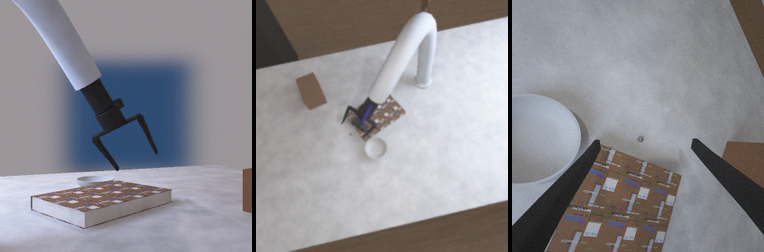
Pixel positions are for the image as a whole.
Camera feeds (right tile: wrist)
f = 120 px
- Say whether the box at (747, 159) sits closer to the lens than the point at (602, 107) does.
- No.
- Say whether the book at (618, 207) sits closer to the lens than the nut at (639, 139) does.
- Yes.
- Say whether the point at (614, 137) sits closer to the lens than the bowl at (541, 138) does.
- No.
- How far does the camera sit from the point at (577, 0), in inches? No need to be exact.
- 7 inches.
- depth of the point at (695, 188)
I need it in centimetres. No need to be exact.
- 26 centimetres.
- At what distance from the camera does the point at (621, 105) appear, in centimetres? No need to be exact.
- 20 centimetres.
